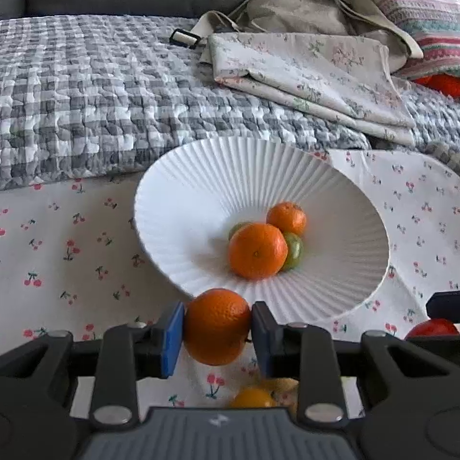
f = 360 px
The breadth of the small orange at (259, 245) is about four centimetres.
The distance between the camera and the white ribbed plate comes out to thirty-three centimetres.
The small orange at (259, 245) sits twenty-five centimetres from the camera.
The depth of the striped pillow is fifty-two centimetres.
